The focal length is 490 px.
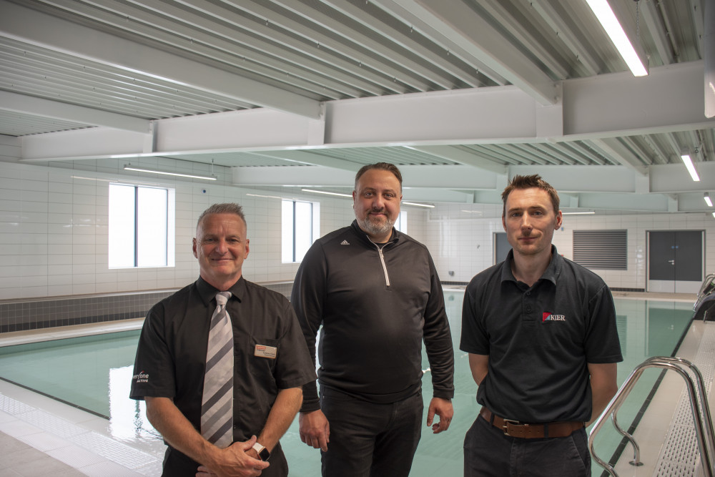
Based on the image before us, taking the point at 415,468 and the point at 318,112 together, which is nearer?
the point at 415,468

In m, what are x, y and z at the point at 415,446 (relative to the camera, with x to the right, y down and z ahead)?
(0.26, 0.91, 2.13)

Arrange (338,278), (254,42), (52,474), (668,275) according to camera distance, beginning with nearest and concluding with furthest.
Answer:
(338,278) → (52,474) → (254,42) → (668,275)

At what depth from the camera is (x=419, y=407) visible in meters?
2.13

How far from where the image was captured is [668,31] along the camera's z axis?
3805 mm

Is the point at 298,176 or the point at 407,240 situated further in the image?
the point at 298,176

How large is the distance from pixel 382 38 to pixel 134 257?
9.42m

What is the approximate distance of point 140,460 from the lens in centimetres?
372

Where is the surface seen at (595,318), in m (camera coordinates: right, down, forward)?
(0.83, 0.28, 1.70)

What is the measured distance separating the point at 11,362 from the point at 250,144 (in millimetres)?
4752

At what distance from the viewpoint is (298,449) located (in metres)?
4.09

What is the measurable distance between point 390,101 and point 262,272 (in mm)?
9535

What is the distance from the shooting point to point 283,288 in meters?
14.0

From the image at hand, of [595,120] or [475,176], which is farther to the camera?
[475,176]

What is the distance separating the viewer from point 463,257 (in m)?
21.4

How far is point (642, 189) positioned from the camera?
9.12 meters

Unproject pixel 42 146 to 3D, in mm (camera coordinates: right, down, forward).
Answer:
(-5730, -1678, 8859)

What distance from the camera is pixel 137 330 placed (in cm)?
946

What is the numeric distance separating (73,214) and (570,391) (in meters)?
10.7

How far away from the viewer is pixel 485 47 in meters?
3.43

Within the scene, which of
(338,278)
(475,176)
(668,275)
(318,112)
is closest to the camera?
(338,278)

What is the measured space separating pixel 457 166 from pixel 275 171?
4.47 meters

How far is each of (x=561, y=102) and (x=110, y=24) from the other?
13.4ft
